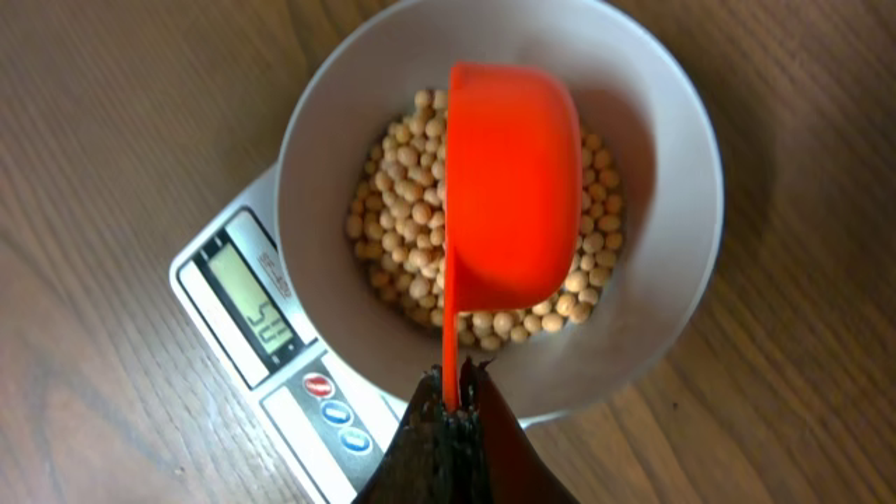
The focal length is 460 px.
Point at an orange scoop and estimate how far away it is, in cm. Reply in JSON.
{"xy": [514, 147], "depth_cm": 10.1}
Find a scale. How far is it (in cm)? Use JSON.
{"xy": [328, 417], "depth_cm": 20.0}
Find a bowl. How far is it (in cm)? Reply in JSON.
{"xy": [570, 37], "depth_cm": 12.1}
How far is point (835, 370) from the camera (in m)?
0.182
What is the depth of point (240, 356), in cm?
20.8
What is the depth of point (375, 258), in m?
0.155
